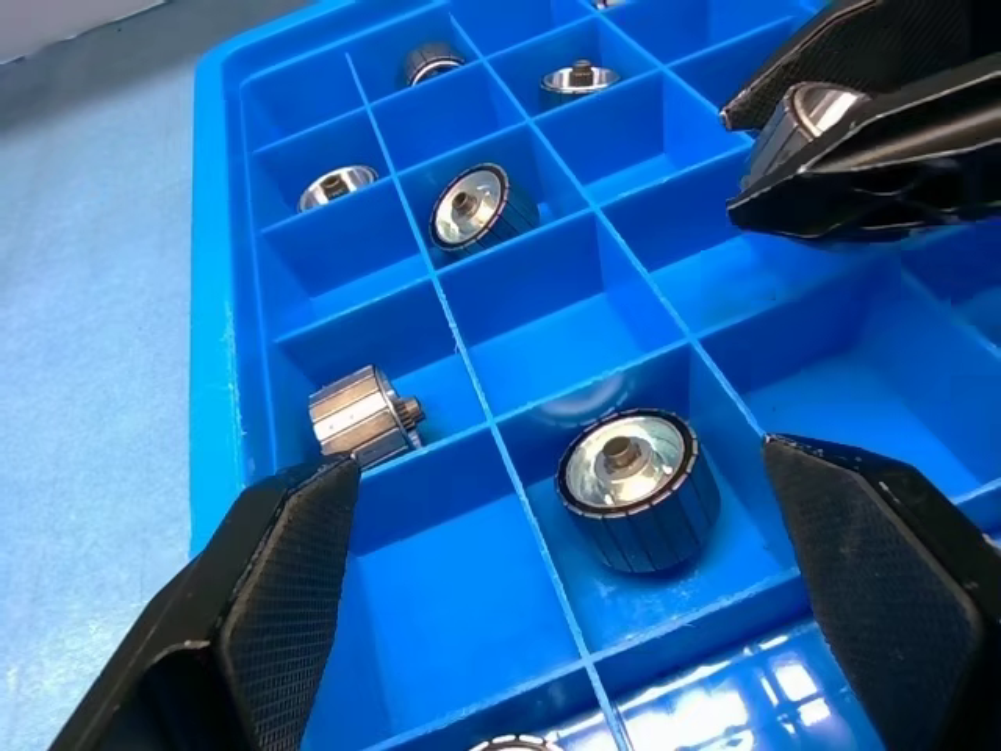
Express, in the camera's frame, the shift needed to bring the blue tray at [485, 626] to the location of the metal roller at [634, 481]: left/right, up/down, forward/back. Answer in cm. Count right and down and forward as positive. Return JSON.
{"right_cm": 3.4, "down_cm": -4.0, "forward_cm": -1.7}
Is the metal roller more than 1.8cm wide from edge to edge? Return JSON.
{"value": true}
